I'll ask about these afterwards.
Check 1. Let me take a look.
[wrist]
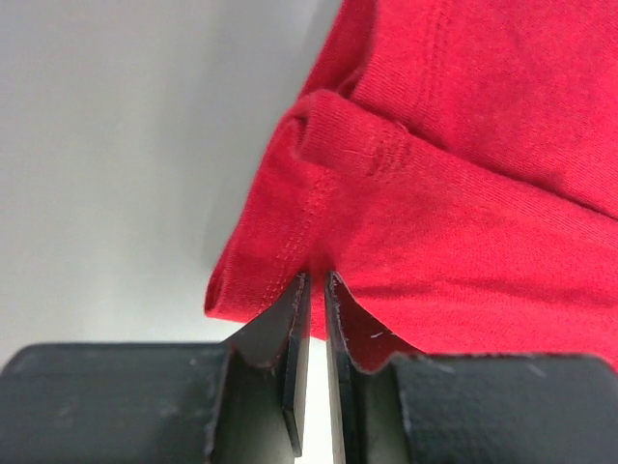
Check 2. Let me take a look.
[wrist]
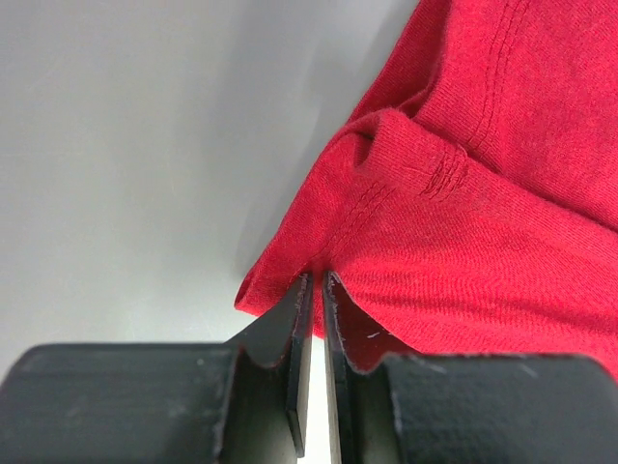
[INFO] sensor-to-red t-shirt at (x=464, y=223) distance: 139 millimetres
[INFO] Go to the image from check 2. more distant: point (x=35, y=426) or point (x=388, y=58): Point (x=388, y=58)
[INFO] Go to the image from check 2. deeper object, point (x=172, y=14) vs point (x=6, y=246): Point (x=6, y=246)
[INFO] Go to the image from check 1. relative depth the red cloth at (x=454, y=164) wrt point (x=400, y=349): 24 millimetres
